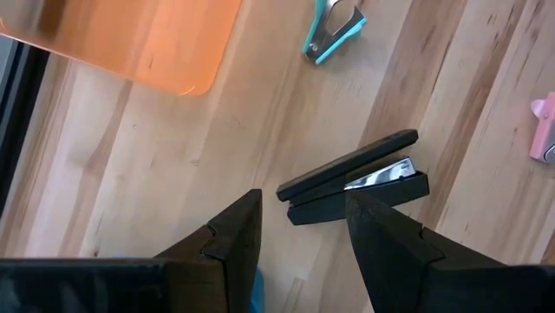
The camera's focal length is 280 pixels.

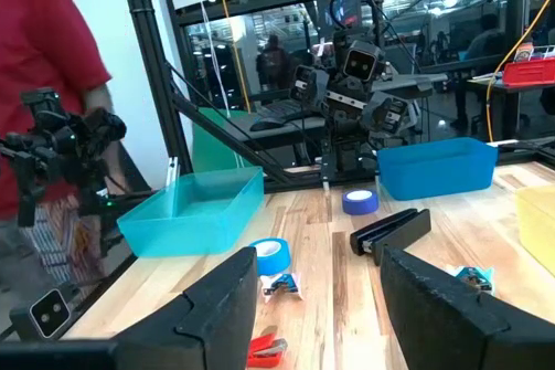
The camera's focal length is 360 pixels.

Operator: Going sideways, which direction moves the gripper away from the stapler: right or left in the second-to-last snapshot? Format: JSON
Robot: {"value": "left"}
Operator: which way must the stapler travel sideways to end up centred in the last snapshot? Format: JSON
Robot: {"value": "left"}
